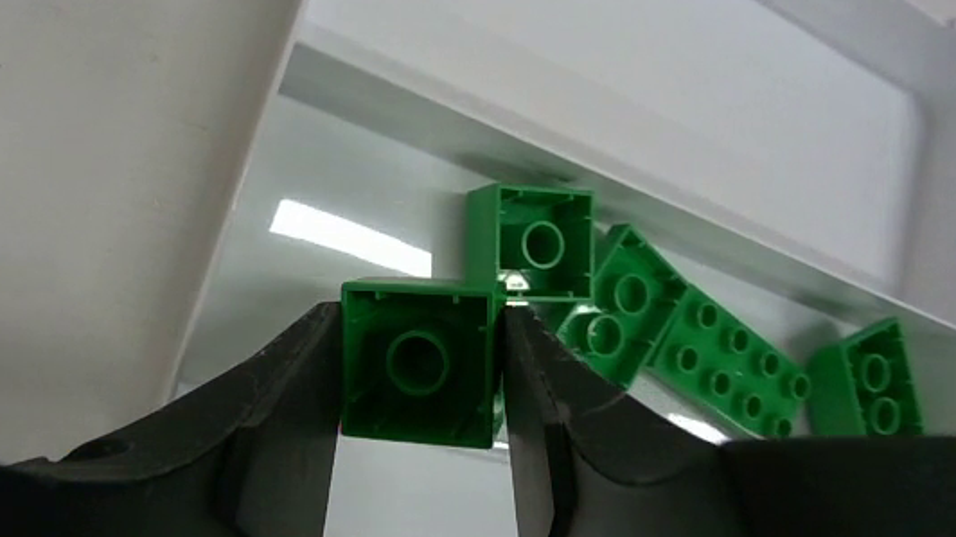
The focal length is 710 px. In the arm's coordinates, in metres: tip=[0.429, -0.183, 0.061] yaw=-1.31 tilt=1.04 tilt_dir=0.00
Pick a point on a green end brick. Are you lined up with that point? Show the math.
Green end brick: at (416, 336)
Going straight down, the gripper lands at: (434, 319)
Offset right in the image ≈ -0.006 m
Offset up in the image ≈ -0.004 m
Image right, in the arm's axes = (cos(yaw), sin(yaw)) = (cos(-1.31), sin(-1.31)) = (0.258, -0.966)
Image up, in the arm's axes = (-sin(yaw), cos(yaw)) = (0.966, 0.258)
Move = offset right · image right + offset up · image up = -0.006 · (0.258, -0.966) + (-0.004) · (0.966, 0.258) = (-0.005, 0.005) m
Target = tip + move = (0.429, -0.183) + (-0.005, 0.005) = (0.424, -0.178) m
Length of the move = √((-0.005)² + 0.005²) = 0.007 m
Lined up (within 0.02 m)? 0.007 < 0.02, so yes
